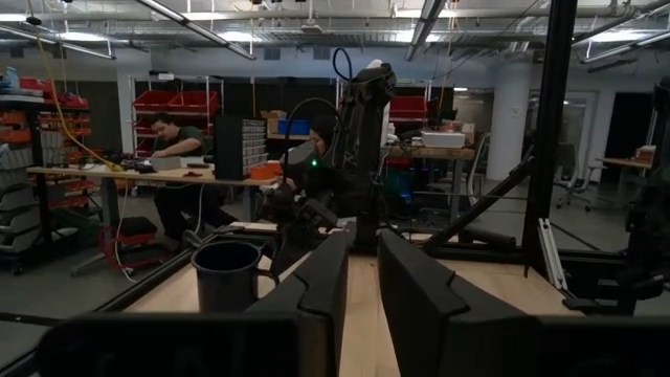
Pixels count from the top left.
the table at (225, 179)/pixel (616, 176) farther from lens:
Pixel (616, 176)
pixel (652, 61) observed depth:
490.5 cm
